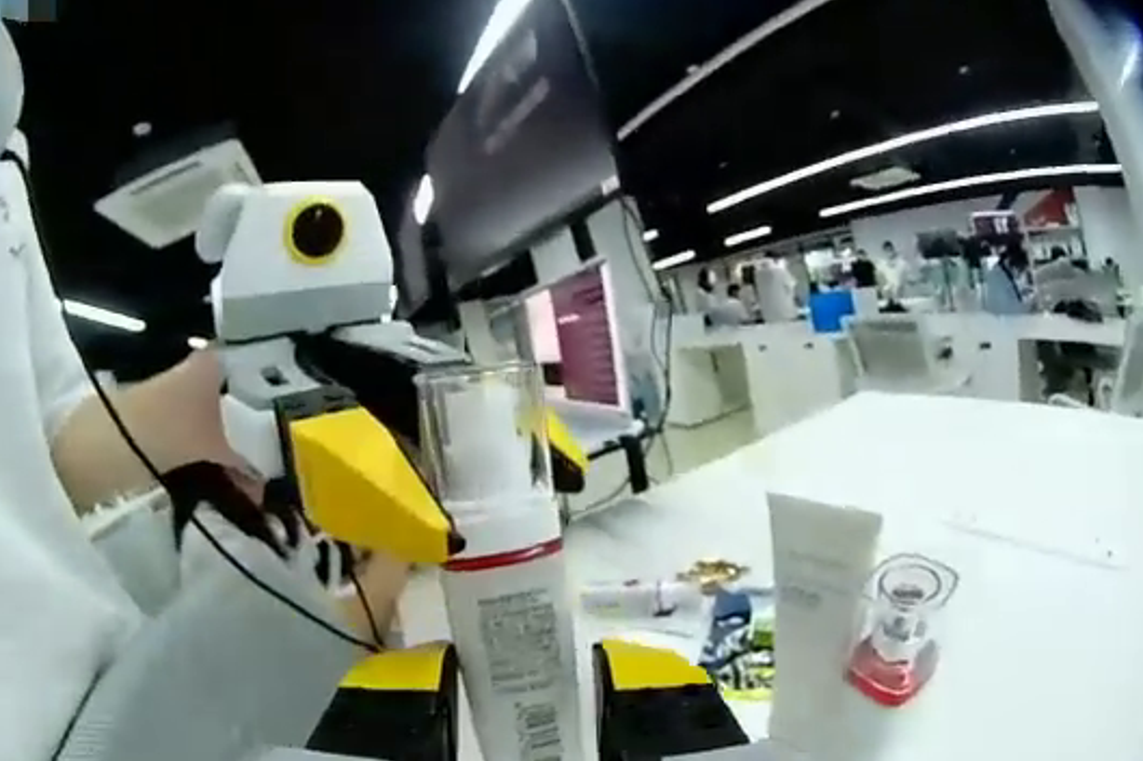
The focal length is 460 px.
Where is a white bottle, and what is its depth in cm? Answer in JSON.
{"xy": [482, 414], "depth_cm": 9.2}
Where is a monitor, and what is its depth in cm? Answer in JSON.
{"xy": [521, 154], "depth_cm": 58.0}
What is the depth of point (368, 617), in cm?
53.7
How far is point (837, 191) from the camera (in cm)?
411.4
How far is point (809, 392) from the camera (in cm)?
236.7
